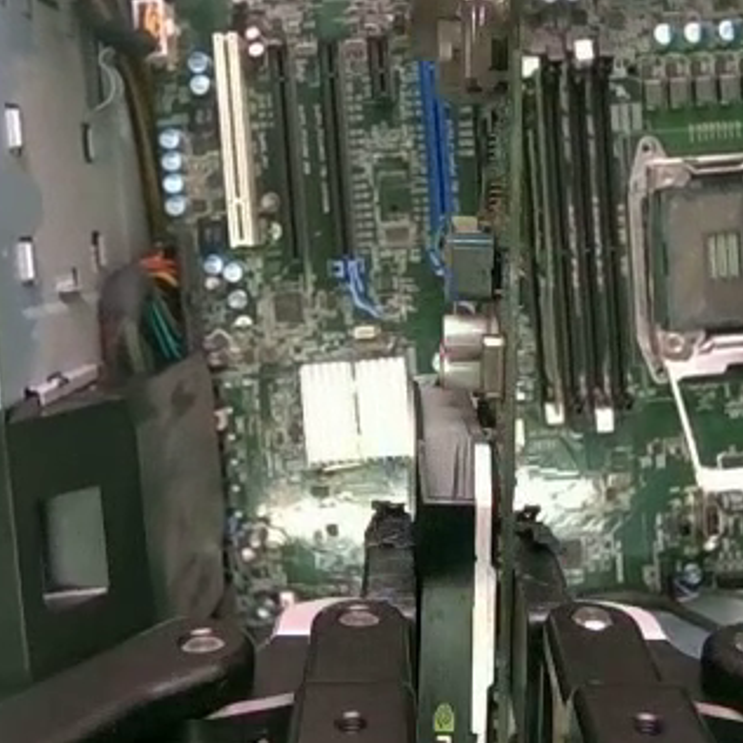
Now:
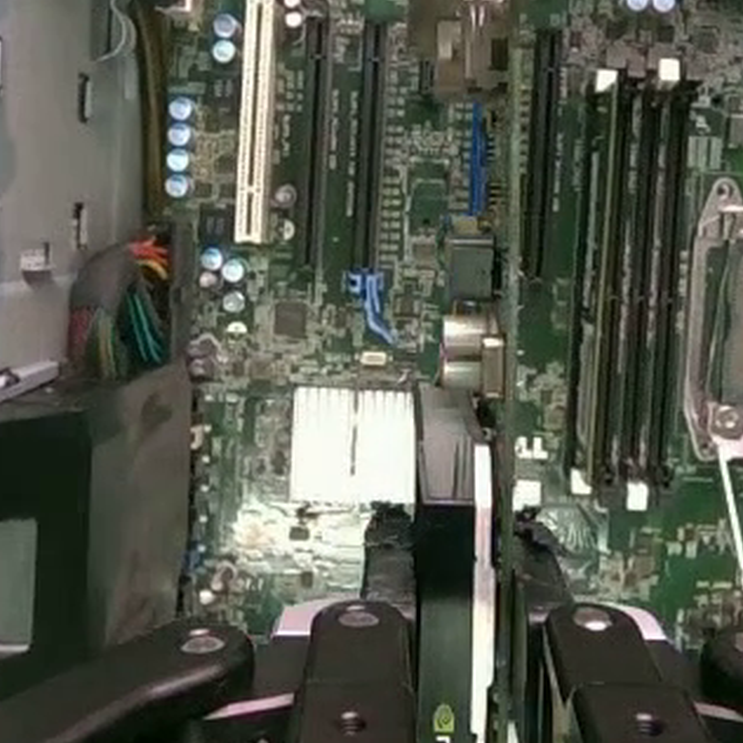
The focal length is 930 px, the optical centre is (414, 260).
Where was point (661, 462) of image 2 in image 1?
[623, 388]
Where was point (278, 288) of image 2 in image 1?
[274, 282]
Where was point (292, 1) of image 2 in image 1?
[253, 33]
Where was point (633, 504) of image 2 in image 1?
[602, 426]
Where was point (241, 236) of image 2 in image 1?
[235, 241]
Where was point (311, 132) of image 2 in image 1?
[284, 145]
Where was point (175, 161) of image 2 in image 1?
[171, 184]
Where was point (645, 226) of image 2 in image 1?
[582, 188]
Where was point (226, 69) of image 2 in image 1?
[204, 99]
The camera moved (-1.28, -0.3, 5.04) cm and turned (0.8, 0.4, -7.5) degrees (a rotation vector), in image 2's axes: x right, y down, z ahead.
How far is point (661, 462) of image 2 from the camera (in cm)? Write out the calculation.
In image 1: (623, 388)
Lens distortion: small
Corrected for the turn = (623, 388) rotated by (-0.8, -0.4, 7.5) degrees = (597, 427)
Disparity in x = 597 − 661 = -64 px
Pixels from centre = 597 − 414 = 183 px
Depth = (focal length × move right − pixels from centre × move ahead) / disparity = (930 × (-1.28) − 183 × 5.04) / (-64) = (-1190.4 − 922.32) / (-64) = -2112.72 / (-64) = 33.0 cm
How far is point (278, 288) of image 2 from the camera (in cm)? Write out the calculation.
In image 1: (274, 282)
Lens distortion: small
Corrected for the turn = (274, 282) rotated by (-0.8, -0.4, 7.5) degrees = (265, 276)
Disparity in x = 265 − 278 = -13 px
Pixels from centre = 265 − 414 = -149 px
Depth = (focal length × move right − pixels from centre × move ahead) / disparity = (930 × (-1.28) − (-149) × 5.04) / (-13) = (-1190.4 − (-750.96)) / (-13) = -439.44 / (-13) = 33.8 cm
